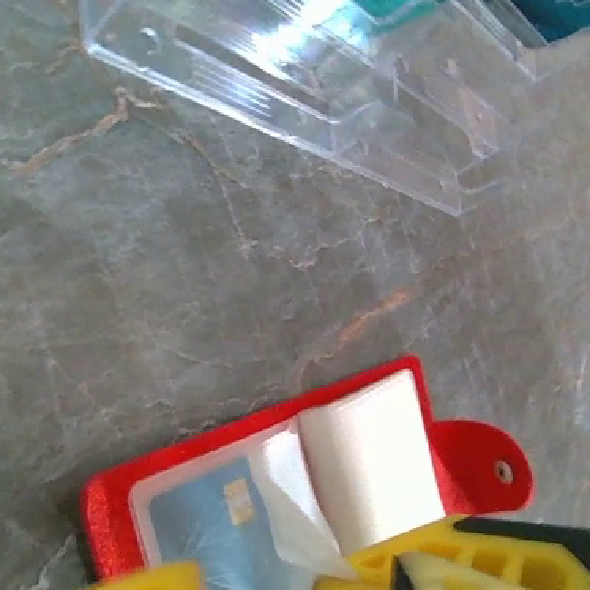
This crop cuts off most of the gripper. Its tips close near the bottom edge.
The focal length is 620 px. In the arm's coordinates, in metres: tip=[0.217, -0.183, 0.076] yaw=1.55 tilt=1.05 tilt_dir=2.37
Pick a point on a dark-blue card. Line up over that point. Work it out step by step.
Dark-blue card: at (578, 2)
Spot straight below the gripper: (72, 563)
Offset right in the picture ~ 0.147 m
Offset up in the picture ~ 0.199 m
Picture right, in the arm's axes = (cos(yaw), sin(yaw)) = (cos(1.55), sin(1.55)) = (0.021, 1.000)
Picture up, in the arm's axes = (-sin(yaw), cos(yaw)) = (-1.000, 0.021)
Move = offset right * picture right + offset up * picture up = 0.147 * (0.021, 1.000) + 0.199 * (-1.000, 0.021) = (-0.196, 0.151) m
New position = tip + move = (0.217, -0.183) + (-0.196, 0.151) = (0.021, -0.032) m
Distance to move = sqrt((-0.196)**2 + 0.151**2) = 0.247 m
Lined up before moving (within 0.02 m)? 0.247 >= 0.02, so no
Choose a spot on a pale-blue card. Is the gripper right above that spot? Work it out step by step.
Pale-blue card: at (210, 522)
Spot straight below the gripper: (72, 563)
Offset right in the picture ~ 0.034 m
Offset up in the picture ~ 0.008 m
Picture right, in the arm's axes = (cos(yaw), sin(yaw)) = (cos(1.55), sin(1.55)) = (0.021, 1.000)
Picture up, in the arm's axes = (-sin(yaw), cos(yaw)) = (-1.000, 0.021)
Move = offset right * picture right + offset up * picture up = 0.034 * (0.021, 1.000) + 0.008 * (-1.000, 0.021) = (-0.007, 0.034) m
New position = tip + move = (0.217, -0.183) + (-0.007, 0.034) = (0.210, -0.149) m
Distance to move = sqrt((-0.007)**2 + 0.034**2) = 0.035 m
Lined up (within 0.02 m)? 0.035 >= 0.02, so no
